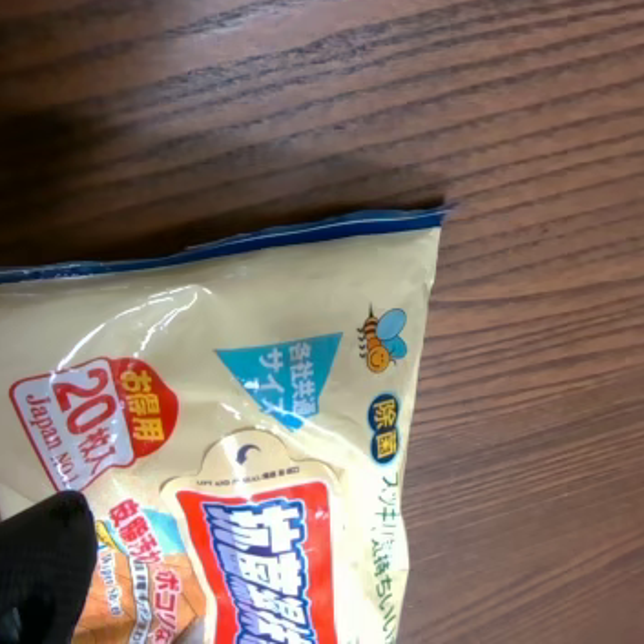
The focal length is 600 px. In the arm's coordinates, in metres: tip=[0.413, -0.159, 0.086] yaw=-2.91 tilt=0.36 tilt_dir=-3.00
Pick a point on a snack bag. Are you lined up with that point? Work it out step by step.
Snack bag: pixel (183, 385)
Going straight down, the gripper lands at: (301, 339)
Offset right in the image ≈ -0.029 m
Offset up in the image ≈ -0.009 m
Image right, in the arm's axes = (cos(yaw), sin(yaw)) = (cos(-2.91), sin(-2.91)) = (-0.973, -0.230)
Image up, in the arm's axes = (-sin(yaw), cos(yaw)) = (0.230, -0.973)
Move = offset right * image right + offset up * image up = -0.029 * (-0.973, -0.230) + (-0.009) * (0.230, -0.973) = (0.026, 0.015) m
New position = tip + move = (0.413, -0.159) + (0.026, 0.015) = (0.439, -0.144) m
Distance to move = sqrt(0.026^2 + 0.015^2) = 0.030 m
Lined up (within 0.02 m)? 0.030 >= 0.02, so no
